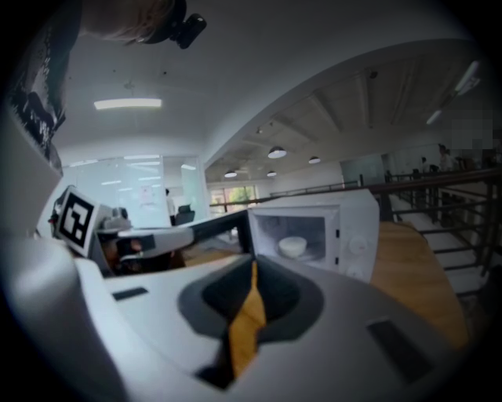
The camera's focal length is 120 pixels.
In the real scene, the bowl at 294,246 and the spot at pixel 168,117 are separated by 3.8 m, point to point.
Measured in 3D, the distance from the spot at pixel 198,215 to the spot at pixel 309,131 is 5.0 m.
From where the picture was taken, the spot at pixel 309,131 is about 4.1 m away.
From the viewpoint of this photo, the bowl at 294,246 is 0.4 m away.
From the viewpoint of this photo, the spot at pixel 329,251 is 0.3 m away.
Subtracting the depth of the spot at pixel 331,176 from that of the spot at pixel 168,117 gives -2.1 m.
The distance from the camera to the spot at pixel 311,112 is 3.1 m.
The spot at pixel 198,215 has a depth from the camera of 3.1 m.
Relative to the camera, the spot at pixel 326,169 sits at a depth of 4.5 m.
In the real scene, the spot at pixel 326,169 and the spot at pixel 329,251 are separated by 5.4 m, point to point.
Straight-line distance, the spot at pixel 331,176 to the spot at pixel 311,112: 2.7 m.
